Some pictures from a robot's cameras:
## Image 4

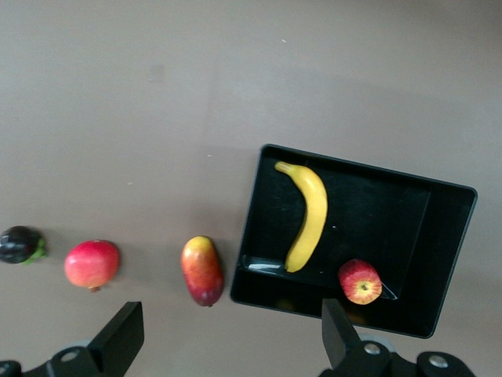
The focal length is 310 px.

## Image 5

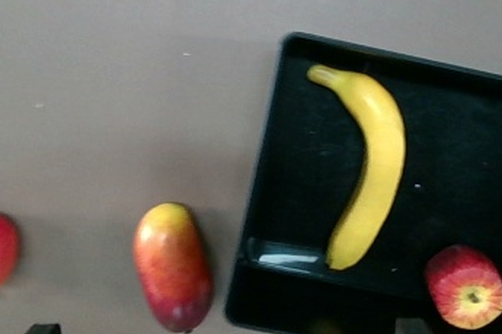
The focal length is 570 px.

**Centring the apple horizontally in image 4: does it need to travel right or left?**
Left

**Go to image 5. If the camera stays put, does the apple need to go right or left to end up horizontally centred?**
Left

